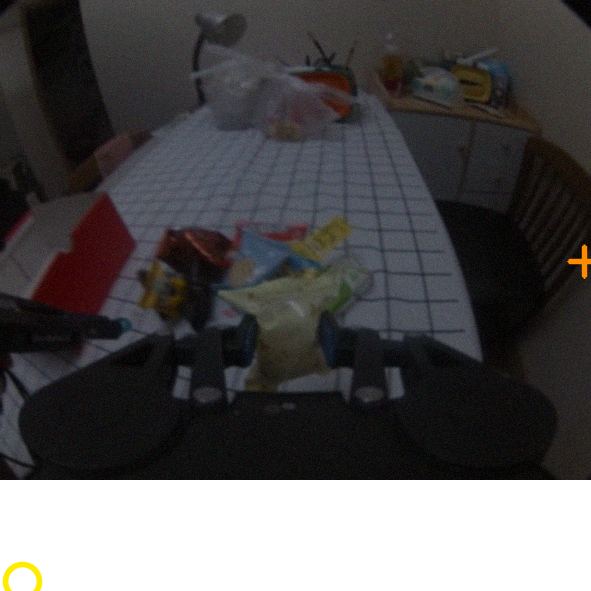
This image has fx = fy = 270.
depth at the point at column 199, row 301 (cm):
25.8
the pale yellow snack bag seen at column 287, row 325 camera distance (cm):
12.8
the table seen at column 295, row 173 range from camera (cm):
48.6
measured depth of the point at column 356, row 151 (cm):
53.3
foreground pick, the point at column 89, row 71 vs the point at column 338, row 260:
point at column 338, row 260
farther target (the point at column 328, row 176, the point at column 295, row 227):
point at column 328, row 176
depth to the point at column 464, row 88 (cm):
70.4
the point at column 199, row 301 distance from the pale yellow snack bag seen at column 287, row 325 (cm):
15.9
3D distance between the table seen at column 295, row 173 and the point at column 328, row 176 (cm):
5.9
